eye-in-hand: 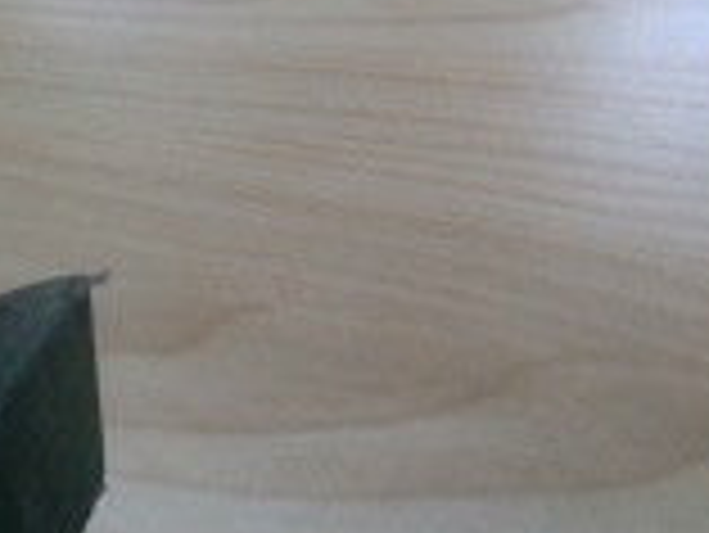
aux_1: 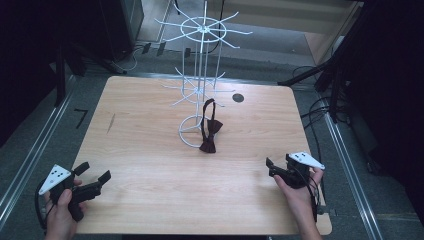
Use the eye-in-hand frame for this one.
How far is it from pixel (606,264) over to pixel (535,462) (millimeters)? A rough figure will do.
about 42 mm

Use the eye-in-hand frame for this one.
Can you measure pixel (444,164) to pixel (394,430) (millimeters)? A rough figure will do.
about 60 mm

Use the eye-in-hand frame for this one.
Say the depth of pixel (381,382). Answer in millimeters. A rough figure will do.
about 166 mm

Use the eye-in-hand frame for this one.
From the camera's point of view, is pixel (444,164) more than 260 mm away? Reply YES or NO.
NO

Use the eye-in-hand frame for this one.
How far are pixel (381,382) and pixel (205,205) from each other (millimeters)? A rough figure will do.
about 53 mm

